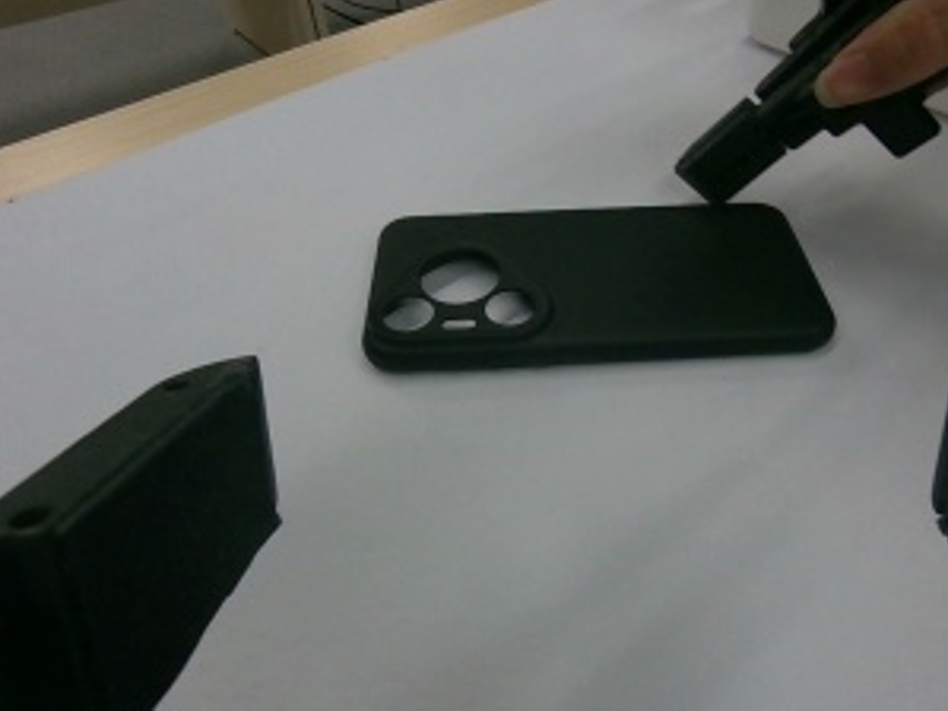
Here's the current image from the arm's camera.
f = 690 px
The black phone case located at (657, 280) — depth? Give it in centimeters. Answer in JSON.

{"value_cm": 25.7}

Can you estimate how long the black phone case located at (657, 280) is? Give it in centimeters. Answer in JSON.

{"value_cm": 16.5}

